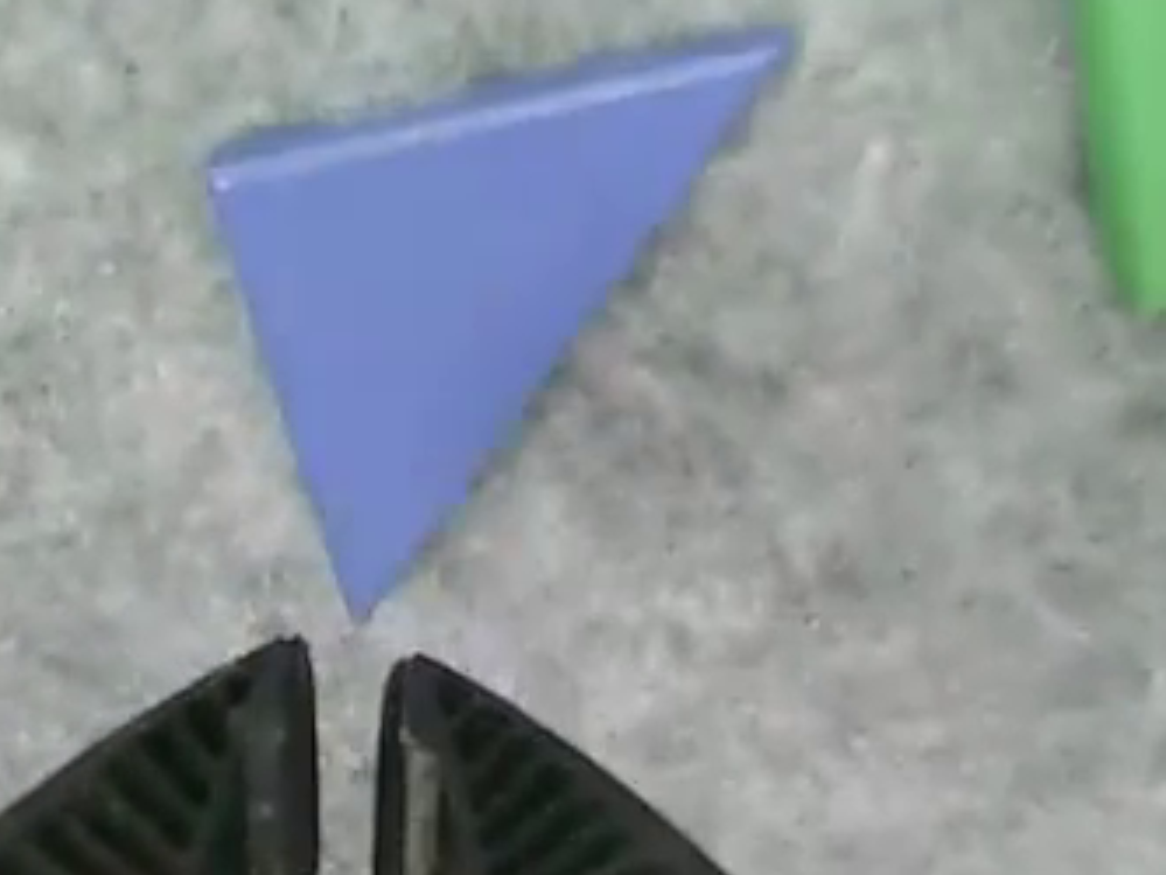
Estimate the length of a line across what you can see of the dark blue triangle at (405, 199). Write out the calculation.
Real size ≈ 2.9 cm
Edge pixels: (301, 122), (580, 329)
Size in the image = √((580 − 301)² + (329 − 122)²) = 347 px
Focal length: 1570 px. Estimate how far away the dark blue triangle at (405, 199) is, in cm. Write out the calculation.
Distance = focal length × real size ÷ size in the image = 1570 × 2.9 ÷ 347 = 13.1 cm
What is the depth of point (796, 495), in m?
0.152
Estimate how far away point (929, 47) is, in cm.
13.0
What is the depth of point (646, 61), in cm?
12.9
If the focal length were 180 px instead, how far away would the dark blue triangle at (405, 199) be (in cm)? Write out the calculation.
Distance = focal length × real size ÷ size in the image = 180 × 2.9 ÷ 347 = 1.5 cm
